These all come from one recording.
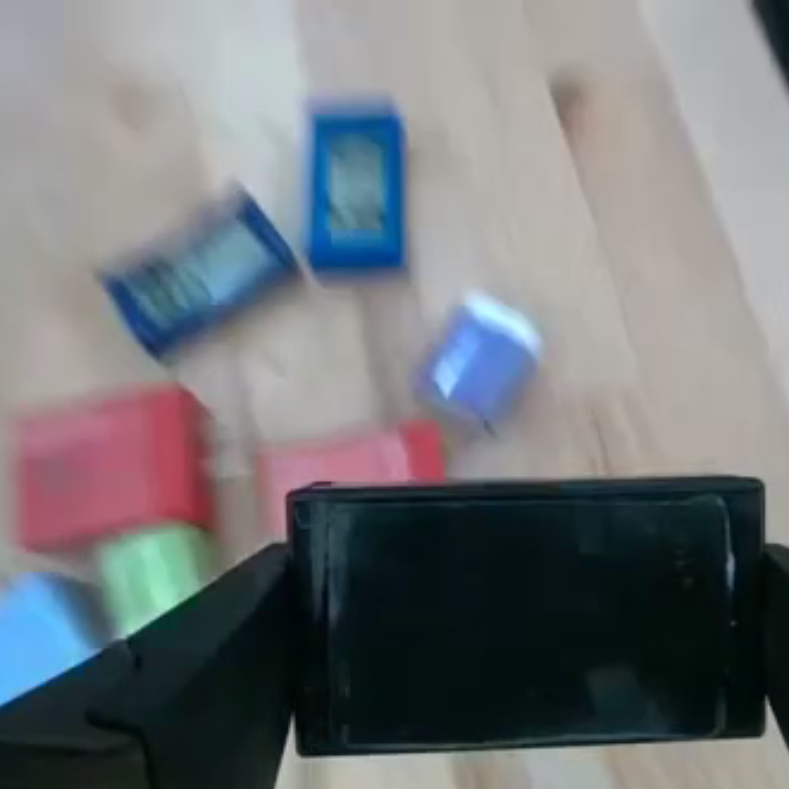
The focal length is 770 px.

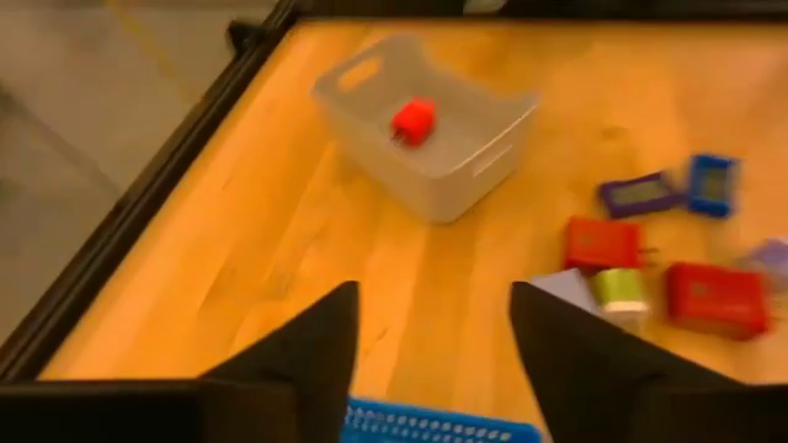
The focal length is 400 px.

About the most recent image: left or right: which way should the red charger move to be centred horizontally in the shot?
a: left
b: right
a
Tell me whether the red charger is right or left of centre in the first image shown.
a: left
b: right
a
